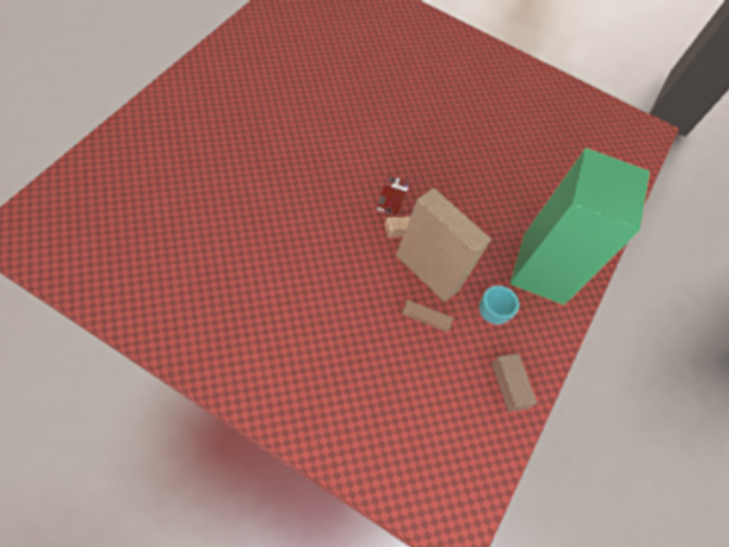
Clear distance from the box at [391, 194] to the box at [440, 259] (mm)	54 millimeters
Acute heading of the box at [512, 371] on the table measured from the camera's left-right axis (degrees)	77 deg
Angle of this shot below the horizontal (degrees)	57 deg
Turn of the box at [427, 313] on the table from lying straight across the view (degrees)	20 deg
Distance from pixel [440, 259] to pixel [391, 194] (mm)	140 millimeters
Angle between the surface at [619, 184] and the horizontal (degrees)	0 deg
